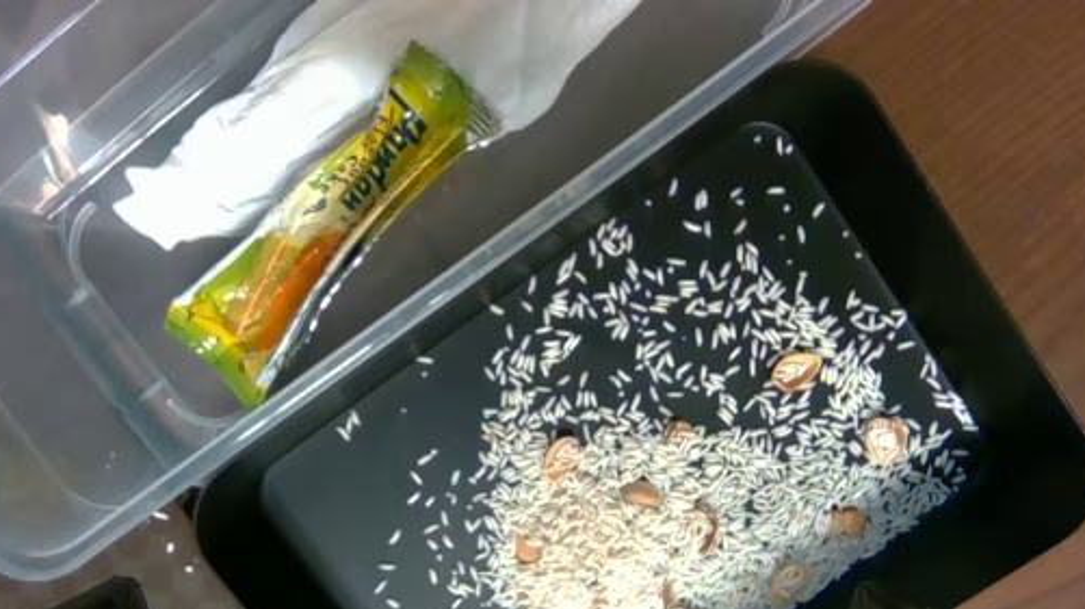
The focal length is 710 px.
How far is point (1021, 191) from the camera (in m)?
0.26
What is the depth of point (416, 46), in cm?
23.2
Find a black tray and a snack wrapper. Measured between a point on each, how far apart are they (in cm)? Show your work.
Black tray: pixel (1025, 501), depth: about 25.9 cm
Snack wrapper: pixel (241, 315), depth: about 25.1 cm
Gap in the image plane: about 29.6 cm
Depth gap = 25.9 - 25.1 = 0.8 cm
Total distance = sqrt(gap in the image plane^2 + depth gap^2) = sqrt(29.6^2 + 0.8^2) = 29.6 cm
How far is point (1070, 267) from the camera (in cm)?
26.3
